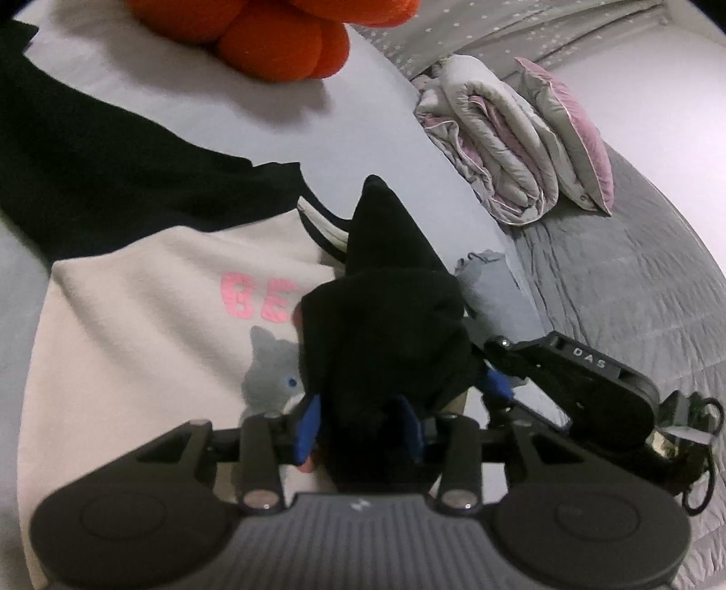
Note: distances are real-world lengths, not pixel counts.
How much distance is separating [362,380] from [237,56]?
1.084 feet

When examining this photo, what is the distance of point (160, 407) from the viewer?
127 mm

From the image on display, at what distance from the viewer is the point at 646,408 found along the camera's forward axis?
0.12m

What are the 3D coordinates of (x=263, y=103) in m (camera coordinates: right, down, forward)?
(-0.094, -0.218, 0.282)

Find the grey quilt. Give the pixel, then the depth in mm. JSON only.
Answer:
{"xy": [635, 282], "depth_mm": 714}

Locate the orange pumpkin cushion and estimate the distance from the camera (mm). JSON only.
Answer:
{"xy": [277, 41], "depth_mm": 249}

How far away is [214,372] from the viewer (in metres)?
0.15

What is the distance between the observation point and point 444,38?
149.2cm

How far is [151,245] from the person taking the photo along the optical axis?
14.6 cm

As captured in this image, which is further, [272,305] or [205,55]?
[205,55]

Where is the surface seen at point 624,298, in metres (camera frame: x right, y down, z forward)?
(0.719, -0.063, 0.715)

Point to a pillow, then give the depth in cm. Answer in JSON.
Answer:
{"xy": [571, 135], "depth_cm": 70.5}

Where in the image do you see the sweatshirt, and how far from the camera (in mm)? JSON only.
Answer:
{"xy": [150, 327], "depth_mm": 136}

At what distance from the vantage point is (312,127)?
334 millimetres

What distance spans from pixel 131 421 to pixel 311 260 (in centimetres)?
16.2

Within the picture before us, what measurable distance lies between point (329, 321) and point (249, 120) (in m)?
0.21

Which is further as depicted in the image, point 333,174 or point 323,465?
point 333,174

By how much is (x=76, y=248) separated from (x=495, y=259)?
0.50m

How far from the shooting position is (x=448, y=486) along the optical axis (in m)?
0.07

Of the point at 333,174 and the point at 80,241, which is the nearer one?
the point at 80,241

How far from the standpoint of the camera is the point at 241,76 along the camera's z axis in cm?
27.2

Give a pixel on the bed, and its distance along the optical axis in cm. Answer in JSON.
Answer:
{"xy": [190, 108], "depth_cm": 20.4}
